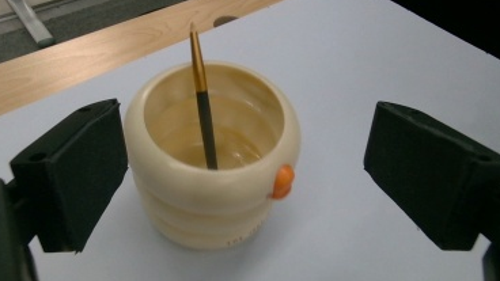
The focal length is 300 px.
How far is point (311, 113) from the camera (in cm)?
30.9
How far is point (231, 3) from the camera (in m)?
0.45
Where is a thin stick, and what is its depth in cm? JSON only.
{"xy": [203, 98], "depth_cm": 16.7}
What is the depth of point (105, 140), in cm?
8.5
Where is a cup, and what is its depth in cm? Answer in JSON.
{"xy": [207, 205], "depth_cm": 14.9}
